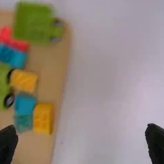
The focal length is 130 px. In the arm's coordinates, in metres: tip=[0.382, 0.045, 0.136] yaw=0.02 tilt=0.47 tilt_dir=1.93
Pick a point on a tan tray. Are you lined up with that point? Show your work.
Tan tray: pixel (57, 61)
Spot straight below the gripper: (96, 99)
Gap right in the image: about -0.074 m
Gap up in the image: about 0.074 m
Image right, in the arm's axes = (cos(yaw), sin(yaw)) = (cos(0.02), sin(0.02)) = (1.000, 0.020)
Image up, in the arm's axes = (-sin(yaw), cos(yaw)) = (-0.020, 1.000)
Move = gap right * image right + gap up * image up = -0.074 * (1.000, 0.020) + 0.074 * (-0.020, 1.000) = (-0.075, 0.073) m
New position = tip + move = (0.382, 0.045) + (-0.075, 0.073) = (0.307, 0.118) m
Distance to move = sqrt((-0.075)^2 + 0.073^2) = 0.105 m
Lined up (within 0.02 m)? 0.105 >= 0.02, so no
